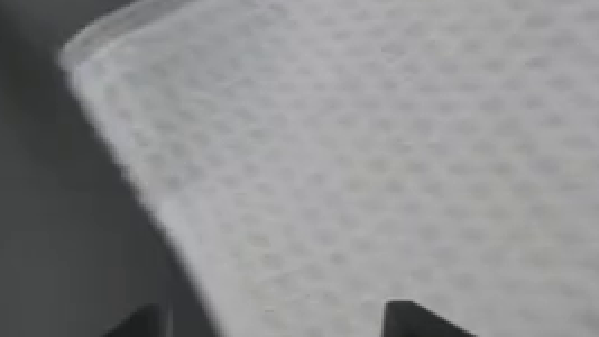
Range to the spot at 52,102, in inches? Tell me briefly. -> The distance from the camera to the spot at 52,102 is 10.5 inches.
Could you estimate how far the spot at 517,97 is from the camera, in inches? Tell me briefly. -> The depth of the spot at 517,97 is 7.0 inches.
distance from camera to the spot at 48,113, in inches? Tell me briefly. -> The camera is separated from the spot at 48,113 by 10.4 inches.
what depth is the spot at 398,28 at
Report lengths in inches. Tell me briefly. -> The distance from the camera to the spot at 398,28 is 8.0 inches.
